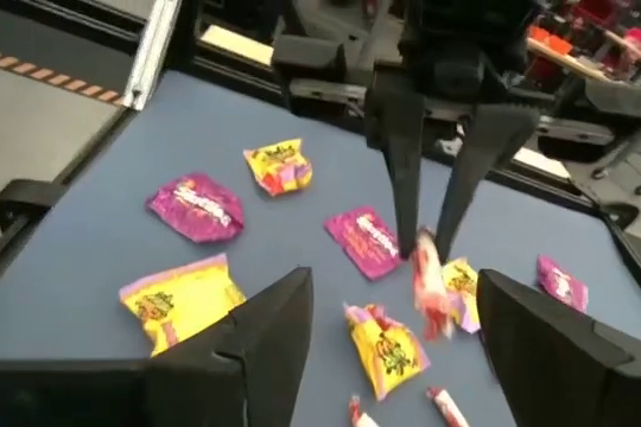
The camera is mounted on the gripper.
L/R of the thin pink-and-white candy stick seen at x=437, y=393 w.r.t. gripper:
right
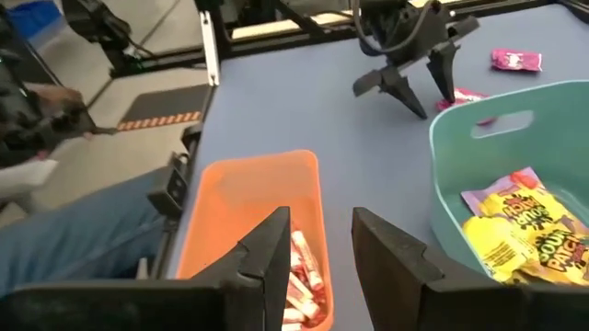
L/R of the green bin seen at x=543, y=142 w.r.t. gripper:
right
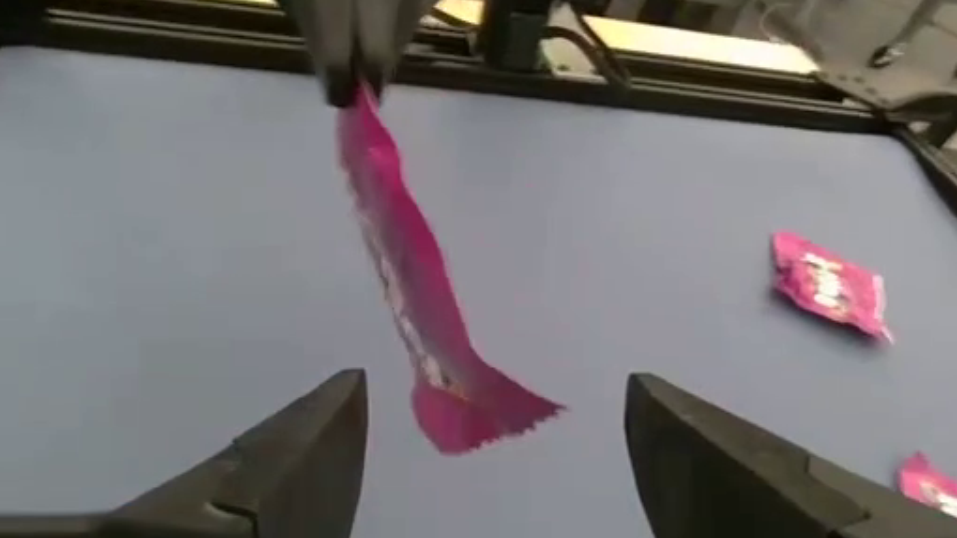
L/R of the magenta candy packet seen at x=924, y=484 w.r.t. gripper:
right
